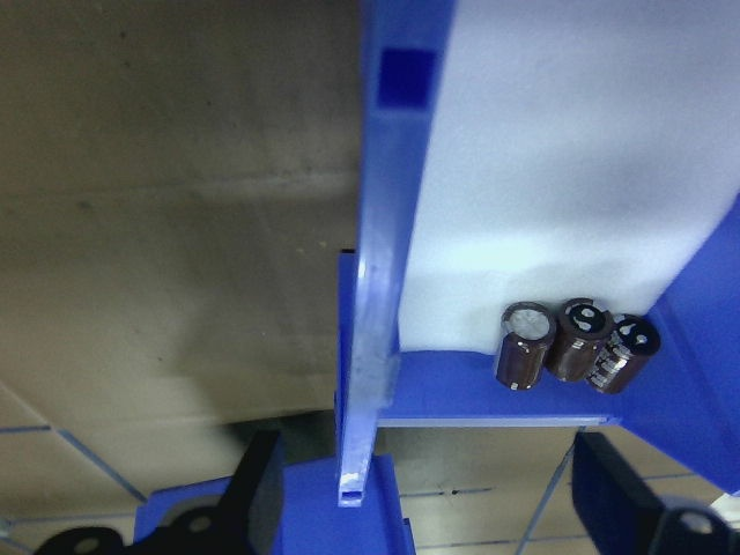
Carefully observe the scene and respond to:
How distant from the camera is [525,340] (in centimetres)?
28.8

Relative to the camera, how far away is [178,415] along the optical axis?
0.451 metres

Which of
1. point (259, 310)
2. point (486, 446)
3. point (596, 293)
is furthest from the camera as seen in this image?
point (486, 446)

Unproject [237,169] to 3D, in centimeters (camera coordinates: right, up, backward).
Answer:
(-6.8, 5.4, -26.5)

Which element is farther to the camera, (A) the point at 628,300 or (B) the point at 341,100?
(A) the point at 628,300

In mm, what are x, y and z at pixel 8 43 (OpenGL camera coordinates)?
(-147, 94, -213)

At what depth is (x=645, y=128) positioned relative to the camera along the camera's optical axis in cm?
22.3

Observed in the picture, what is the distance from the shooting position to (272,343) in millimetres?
380

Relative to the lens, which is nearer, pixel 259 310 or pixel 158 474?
pixel 259 310

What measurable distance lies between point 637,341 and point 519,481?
14.15 inches

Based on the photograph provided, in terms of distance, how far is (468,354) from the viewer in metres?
0.344

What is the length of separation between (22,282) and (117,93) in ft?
0.514

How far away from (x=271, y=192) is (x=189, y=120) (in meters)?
0.053

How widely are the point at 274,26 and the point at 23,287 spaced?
230 millimetres

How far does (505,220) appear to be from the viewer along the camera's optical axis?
259mm

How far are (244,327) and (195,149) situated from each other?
0.474 ft

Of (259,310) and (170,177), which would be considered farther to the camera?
(259,310)

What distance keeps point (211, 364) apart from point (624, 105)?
1.035 feet

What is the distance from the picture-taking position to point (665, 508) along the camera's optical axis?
0.106m

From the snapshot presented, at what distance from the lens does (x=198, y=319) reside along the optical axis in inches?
13.97

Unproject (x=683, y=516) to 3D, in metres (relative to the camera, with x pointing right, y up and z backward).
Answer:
(0.059, -0.045, -0.101)

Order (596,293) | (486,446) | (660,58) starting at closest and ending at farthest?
(660,58), (596,293), (486,446)

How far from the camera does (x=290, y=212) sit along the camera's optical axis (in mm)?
287
